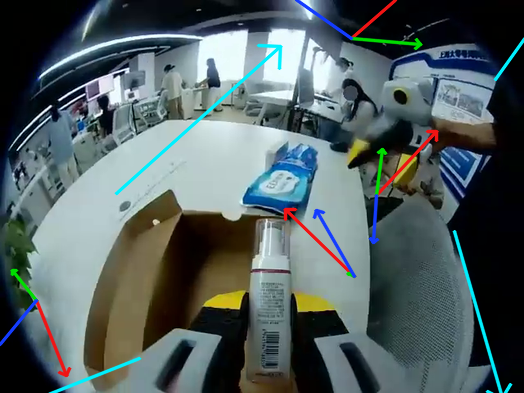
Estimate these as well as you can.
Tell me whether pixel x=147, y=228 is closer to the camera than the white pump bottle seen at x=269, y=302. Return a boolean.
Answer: false
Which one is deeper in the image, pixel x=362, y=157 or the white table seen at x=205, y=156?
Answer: white table seen at x=205, y=156
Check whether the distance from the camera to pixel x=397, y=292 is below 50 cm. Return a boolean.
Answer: true
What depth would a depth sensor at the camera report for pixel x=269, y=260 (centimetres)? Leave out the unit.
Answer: 11.3
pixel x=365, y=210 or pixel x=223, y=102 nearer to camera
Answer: pixel x=365, y=210
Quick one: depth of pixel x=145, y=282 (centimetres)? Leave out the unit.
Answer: 15.6
